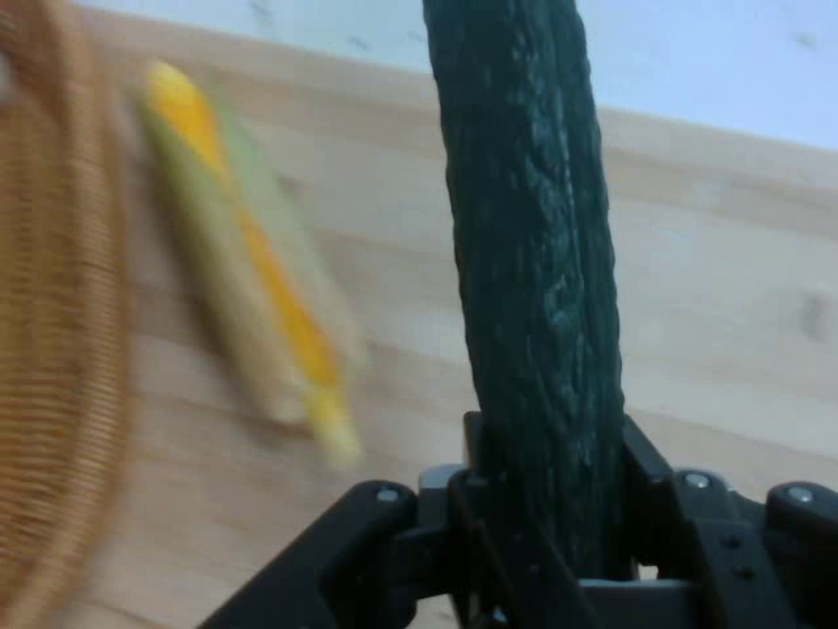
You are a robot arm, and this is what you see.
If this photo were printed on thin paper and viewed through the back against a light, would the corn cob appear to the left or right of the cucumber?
right
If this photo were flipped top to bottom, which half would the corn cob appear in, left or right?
left
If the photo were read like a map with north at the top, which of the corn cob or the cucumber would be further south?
the corn cob
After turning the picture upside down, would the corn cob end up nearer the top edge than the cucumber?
yes
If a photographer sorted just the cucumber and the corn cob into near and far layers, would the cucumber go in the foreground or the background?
the foreground
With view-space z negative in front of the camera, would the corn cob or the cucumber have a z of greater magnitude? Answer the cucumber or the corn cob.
the corn cob
